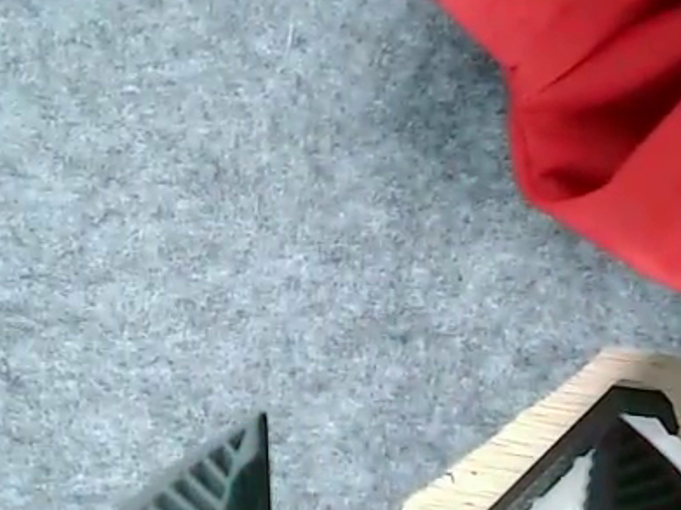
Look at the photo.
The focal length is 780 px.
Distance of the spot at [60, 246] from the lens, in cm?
around 19.2 centimeters
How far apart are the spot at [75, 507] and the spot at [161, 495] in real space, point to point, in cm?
around 12.7 centimeters
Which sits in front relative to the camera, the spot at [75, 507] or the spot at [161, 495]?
the spot at [161, 495]
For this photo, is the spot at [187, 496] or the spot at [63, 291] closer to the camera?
the spot at [187, 496]
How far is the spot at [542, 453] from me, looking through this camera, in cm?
around 21.1 centimeters
